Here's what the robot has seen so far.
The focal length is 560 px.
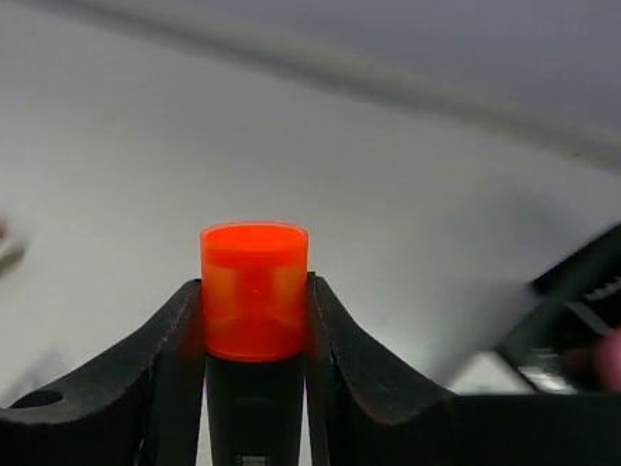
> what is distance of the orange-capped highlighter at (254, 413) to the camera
13.3 cm.
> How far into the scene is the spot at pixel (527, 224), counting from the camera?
44.7 cm.
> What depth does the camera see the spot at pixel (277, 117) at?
46.8 cm.
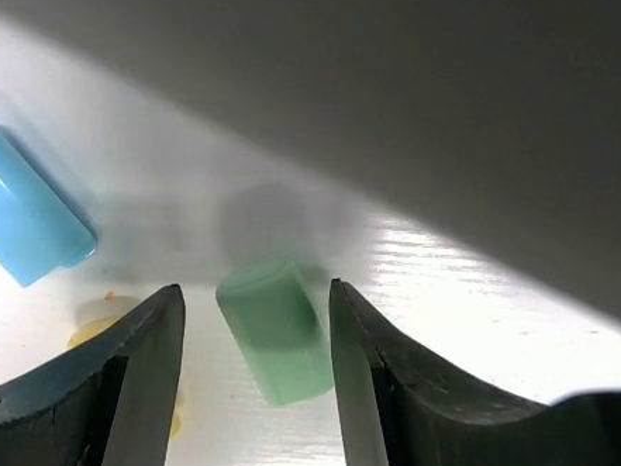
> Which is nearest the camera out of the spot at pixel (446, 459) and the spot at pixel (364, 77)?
The spot at pixel (446, 459).
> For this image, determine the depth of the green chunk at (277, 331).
14.7 cm.
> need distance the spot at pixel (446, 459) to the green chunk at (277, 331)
10.0 cm.
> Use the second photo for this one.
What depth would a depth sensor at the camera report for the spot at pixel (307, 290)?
16.3 cm.
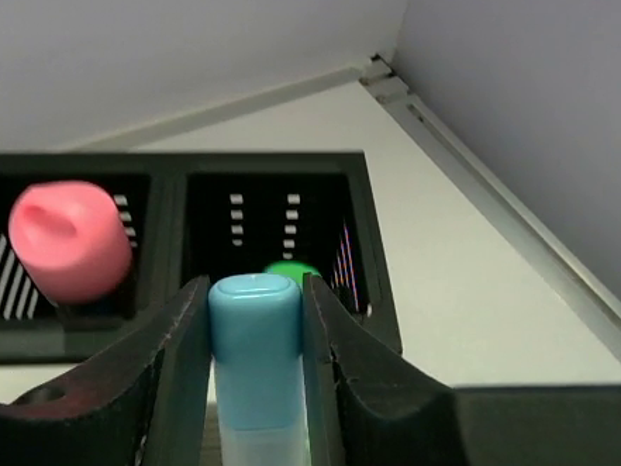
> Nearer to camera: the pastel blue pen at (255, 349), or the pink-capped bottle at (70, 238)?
The pastel blue pen.
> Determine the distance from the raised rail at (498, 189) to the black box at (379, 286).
27.9 cm.
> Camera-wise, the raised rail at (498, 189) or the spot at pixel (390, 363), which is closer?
The spot at pixel (390, 363).
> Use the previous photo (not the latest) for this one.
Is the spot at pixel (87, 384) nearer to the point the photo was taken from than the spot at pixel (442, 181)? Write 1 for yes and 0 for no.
1
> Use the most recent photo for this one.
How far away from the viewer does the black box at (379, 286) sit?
23.2 cm.
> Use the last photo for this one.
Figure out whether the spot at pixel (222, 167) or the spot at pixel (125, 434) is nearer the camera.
The spot at pixel (125, 434).
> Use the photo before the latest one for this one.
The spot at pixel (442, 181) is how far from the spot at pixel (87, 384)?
10.3 cm.
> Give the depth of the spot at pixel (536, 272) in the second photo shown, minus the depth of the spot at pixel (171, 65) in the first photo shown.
-31.9 cm.
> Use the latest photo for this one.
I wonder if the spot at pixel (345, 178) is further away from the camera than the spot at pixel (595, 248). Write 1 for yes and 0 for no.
0
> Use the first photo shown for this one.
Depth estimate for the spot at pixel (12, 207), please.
42.9 cm.
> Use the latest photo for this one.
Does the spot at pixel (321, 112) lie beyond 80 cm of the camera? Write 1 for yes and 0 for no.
0
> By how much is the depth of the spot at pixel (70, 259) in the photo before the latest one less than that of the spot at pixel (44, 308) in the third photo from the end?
26.2 cm.
